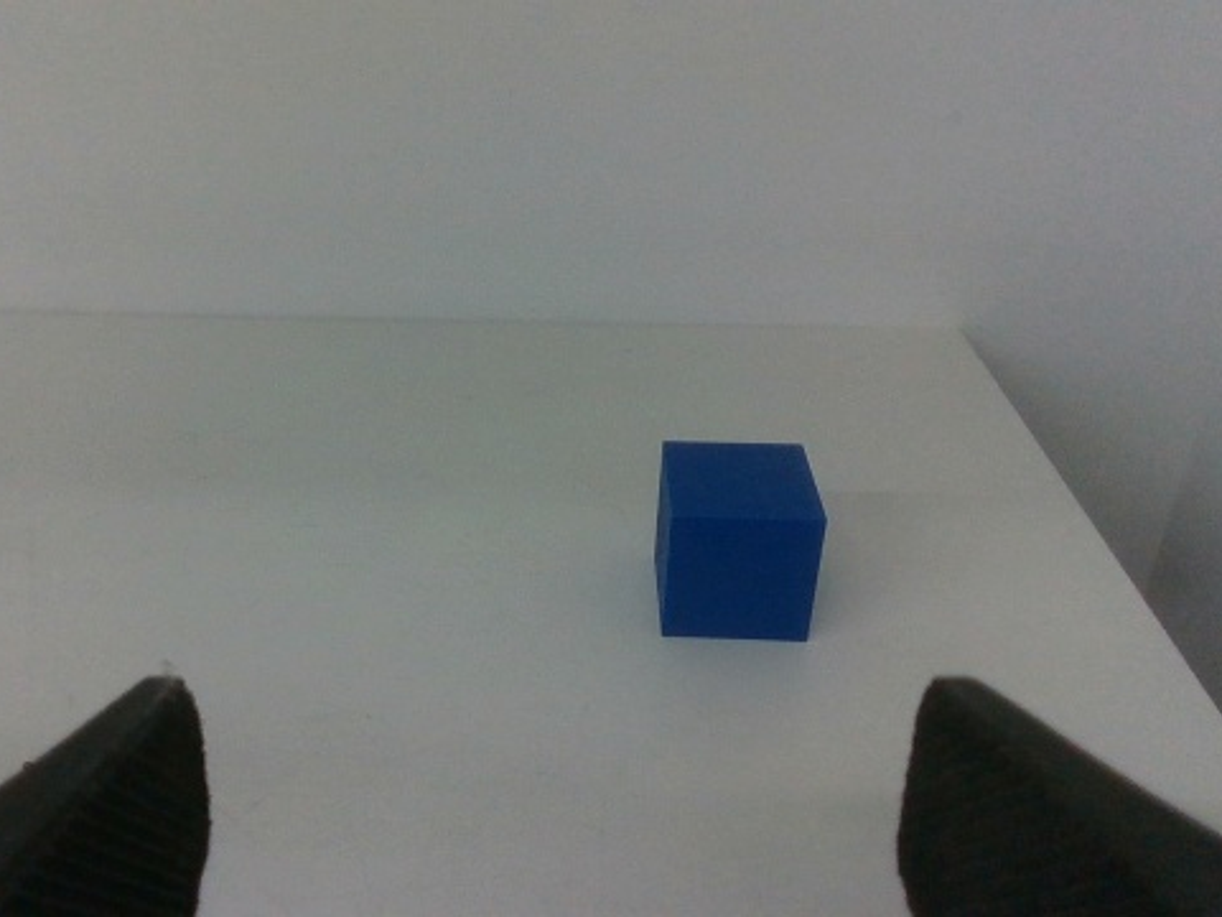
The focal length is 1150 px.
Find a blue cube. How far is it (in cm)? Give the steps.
Pixel: (739, 505)
Edge pixels: (736, 638), (744, 444)
Apparent span = √((744 - 736)² + (638 - 444)²) = 194 px
Physical span ≈ 6.6 cm
Depth = focal length × physical span / apparent span = 1150 × 6.6 / 194 = 39.1 cm
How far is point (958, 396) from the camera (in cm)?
56.5
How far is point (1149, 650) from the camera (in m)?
0.392
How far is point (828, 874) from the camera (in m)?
0.314
